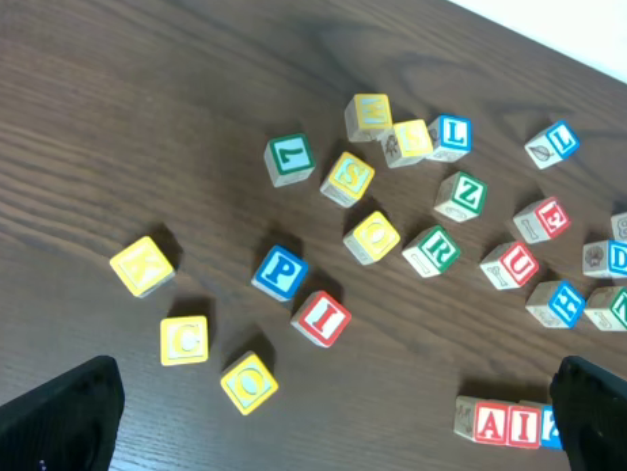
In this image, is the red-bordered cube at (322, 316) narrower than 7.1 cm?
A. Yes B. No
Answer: A. Yes
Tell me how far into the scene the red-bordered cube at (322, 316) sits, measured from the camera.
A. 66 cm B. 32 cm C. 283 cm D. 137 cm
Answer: B. 32 cm
